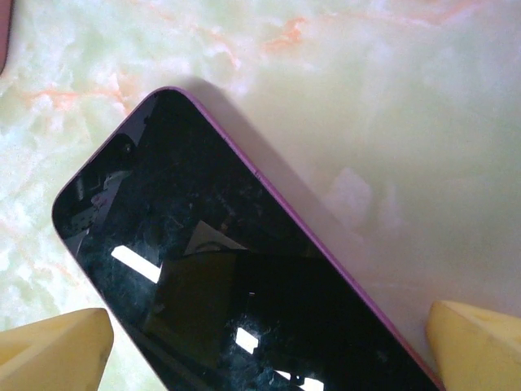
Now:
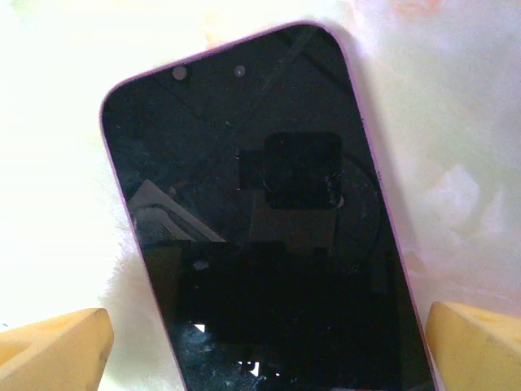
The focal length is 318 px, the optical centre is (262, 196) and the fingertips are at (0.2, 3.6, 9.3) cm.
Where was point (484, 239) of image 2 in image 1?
[386, 235]
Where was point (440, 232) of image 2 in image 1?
[342, 235]
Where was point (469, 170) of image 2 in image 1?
[356, 173]
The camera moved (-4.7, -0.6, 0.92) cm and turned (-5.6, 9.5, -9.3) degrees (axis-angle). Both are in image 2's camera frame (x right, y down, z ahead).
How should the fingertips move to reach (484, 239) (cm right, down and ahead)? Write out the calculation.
In image 1: (386, 235)
Lens distortion: small
With the camera's turn undone = (386, 235) rotated by (5.6, -9.5, 9.3) degrees = (323, 217)
Shift in x = 323 - 484 = -161 px
Pixels from centre = 323 - 262 = 61 px
Depth = (focal length * move right - pixels from centre * move ahead) / shift = (318 * (-4.7) - 61 * 0.92) / (-161) = (-1494.6 - 56.12) / (-161) = -1550.72 / (-161) = 9.6 cm
Right of the camera = (x - centre x) * depth / focal length = (484 - 262) * 9.6 / 318 = 6.7 cm
Down from the camera = (y - centre y) * depth / focal length = (239 - 196) * 9.6 / 318 = 1.3 cm
From the fingertips = (right, down, depth) - fingertips = (6.7, 1.3, 9.6) - (0.2, 3.6, 9.3) = (6.5, -2.3, 0.3) cm
Would the fingertips close on that exact spot? no
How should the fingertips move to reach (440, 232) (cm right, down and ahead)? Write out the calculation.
In image 1: (342, 235)
Lens distortion: small
With the camera's turn undone = (342, 235) rotated by (5.6, -9.5, 9.3) degrees = (283, 211)
Shift in x = 283 - 440 = -157 px
Pixels from centre = 283 - 262 = 21 px
Depth = (focal length * move right - pixels from centre * move ahead) / shift = (318 * (-4.7) - 21 * 0.92) / (-157) = (-1494.6 - 19.32) / (-157) = -1513.92 / (-157) = 9.6 cm
Right of the camera = (x - centre x) * depth / focal length = (440 - 262) * 9.6 / 318 = 5.4 cm
Down from the camera = (y - centre y) * depth / focal length = (232 - 196) * 9.6 / 318 = 1.1 cm
From the fingertips = (right, down, depth) - fingertips = (5.4, 1.1, 9.6) - (0.2, 3.6, 9.3) = (5.2, -2.5, 0.3) cm
Would the fingertips close on that exact spot? no
